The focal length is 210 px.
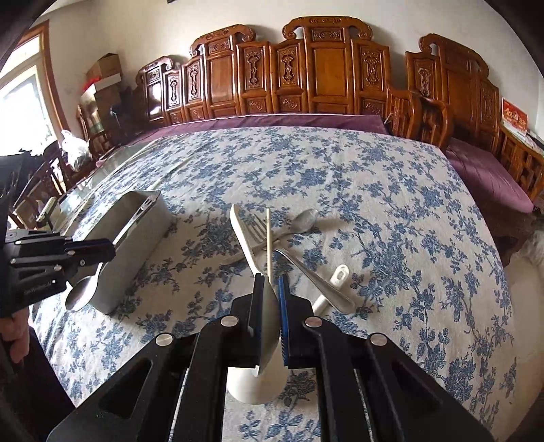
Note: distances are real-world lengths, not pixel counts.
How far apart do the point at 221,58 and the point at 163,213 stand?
1344 mm

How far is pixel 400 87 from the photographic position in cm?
80.0

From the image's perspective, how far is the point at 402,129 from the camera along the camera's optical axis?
0.620 m

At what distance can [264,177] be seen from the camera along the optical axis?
0.386m

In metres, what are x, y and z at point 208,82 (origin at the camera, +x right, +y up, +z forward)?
(-0.434, 1.023, 1.152)

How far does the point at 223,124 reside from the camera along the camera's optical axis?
107.3cm

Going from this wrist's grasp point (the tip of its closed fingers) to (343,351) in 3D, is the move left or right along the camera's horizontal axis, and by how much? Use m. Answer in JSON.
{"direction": "right", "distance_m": 0.023}

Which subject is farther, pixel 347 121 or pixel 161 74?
pixel 161 74

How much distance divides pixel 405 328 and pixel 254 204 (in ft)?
0.899

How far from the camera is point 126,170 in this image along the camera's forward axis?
57.5 centimetres

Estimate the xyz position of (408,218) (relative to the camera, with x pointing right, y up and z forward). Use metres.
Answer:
(0.209, 0.018, 0.269)

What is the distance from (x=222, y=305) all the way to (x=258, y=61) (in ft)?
4.449

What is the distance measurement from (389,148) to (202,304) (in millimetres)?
522

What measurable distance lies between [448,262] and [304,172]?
294 mm

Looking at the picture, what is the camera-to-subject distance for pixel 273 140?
51.4 centimetres

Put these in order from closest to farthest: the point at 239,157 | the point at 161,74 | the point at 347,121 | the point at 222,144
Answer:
1. the point at 239,157
2. the point at 222,144
3. the point at 347,121
4. the point at 161,74

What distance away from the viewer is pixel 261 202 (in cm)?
33.4

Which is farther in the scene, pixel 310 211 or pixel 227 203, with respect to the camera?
pixel 227 203

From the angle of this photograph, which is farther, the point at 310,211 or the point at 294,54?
the point at 294,54

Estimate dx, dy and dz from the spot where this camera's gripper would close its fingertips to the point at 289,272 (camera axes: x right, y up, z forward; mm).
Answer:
(20, -13, 108)

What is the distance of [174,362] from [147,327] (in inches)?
7.72

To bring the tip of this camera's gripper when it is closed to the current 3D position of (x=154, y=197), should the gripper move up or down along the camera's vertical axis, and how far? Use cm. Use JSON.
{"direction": "up", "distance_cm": 8.5}

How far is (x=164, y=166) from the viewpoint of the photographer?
0.515 m

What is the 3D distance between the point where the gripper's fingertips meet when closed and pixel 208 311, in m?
0.121

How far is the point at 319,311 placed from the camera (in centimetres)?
19.7

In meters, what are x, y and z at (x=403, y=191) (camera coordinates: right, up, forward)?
(0.232, 0.066, 0.311)

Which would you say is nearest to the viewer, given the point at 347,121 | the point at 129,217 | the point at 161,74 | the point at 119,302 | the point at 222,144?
the point at 119,302
